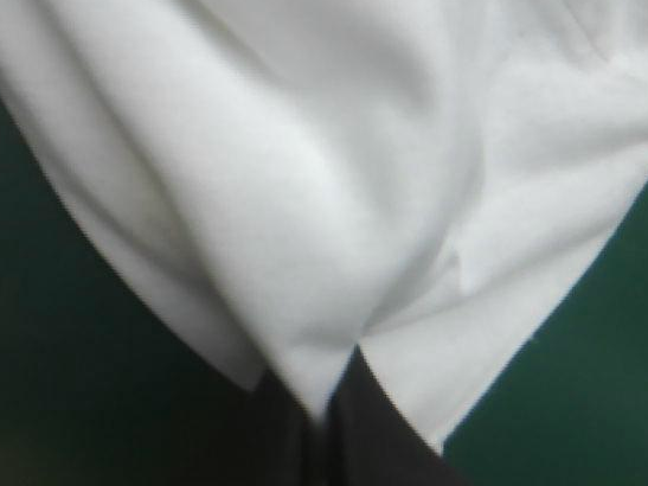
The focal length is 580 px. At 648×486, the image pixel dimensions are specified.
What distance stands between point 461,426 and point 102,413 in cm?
7.8

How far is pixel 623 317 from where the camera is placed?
0.483 feet

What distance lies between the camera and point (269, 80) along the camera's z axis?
0.111 m

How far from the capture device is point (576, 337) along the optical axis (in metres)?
0.144

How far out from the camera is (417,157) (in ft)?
0.392

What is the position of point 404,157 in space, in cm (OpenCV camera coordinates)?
(1.6, -1.8, 11.9)

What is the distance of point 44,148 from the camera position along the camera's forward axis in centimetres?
10.2

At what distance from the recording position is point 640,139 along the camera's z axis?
0.143 meters

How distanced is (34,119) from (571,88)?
0.113 meters

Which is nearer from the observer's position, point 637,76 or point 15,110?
point 15,110

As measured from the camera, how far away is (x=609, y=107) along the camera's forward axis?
137 mm

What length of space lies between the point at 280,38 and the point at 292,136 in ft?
0.060

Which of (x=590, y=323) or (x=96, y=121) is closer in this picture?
(x=96, y=121)

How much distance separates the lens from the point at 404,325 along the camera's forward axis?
126mm

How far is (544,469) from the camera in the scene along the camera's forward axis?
0.145 meters

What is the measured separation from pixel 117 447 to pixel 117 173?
0.172 ft

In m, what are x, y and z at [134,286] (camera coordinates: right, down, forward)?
(-0.035, 0.008, 0.109)

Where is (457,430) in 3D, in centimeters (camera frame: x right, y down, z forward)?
(3.1, 4.3, 13.6)

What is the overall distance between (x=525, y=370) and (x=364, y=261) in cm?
5.4

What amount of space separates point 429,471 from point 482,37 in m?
0.093
